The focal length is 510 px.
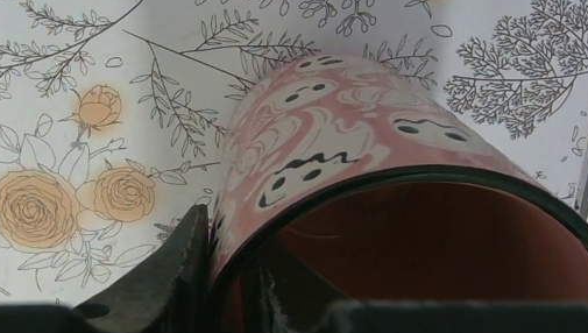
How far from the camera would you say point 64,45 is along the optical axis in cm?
18.7

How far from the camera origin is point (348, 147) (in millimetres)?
110

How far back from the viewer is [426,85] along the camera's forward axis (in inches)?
8.57

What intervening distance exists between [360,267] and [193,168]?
3.13 inches

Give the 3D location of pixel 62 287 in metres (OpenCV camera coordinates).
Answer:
(-0.108, 0.056, 0.224)

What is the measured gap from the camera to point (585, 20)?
219mm

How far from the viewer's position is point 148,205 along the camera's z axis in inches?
8.53

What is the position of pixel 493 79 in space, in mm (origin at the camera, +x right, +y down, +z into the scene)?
(82, -36, 221)

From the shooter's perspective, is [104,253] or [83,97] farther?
[104,253]

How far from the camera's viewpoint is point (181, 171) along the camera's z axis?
0.213m

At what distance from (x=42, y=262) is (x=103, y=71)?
0.308 ft

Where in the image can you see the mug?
(334, 141)

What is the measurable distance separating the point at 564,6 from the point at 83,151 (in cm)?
20.6

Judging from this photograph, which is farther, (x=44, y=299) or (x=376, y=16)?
(x=44, y=299)

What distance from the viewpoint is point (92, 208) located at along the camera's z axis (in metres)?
0.213

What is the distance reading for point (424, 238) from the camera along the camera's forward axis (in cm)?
18.5

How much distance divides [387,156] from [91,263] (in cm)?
17.0

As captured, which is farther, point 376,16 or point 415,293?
point 376,16
